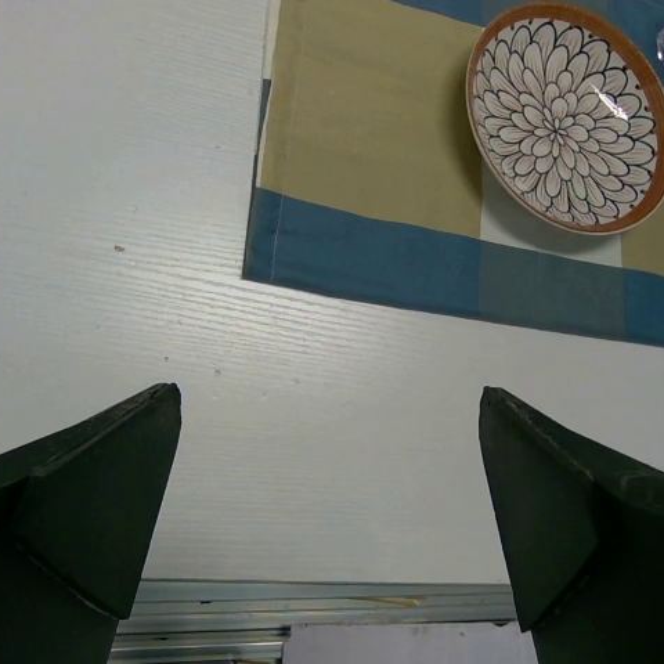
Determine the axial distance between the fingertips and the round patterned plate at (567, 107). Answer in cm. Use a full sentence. Measured along the approach axis, the fingertips are short of the round patterned plate at (567, 107) by 37.9 cm.
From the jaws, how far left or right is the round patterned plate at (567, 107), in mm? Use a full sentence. The lateral move that lines the hand up with the round patterned plate at (567, 107) is 198 mm to the right.
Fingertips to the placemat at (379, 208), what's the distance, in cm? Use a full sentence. Right now, the placemat at (379, 208) is 29.1 cm from the gripper tips.
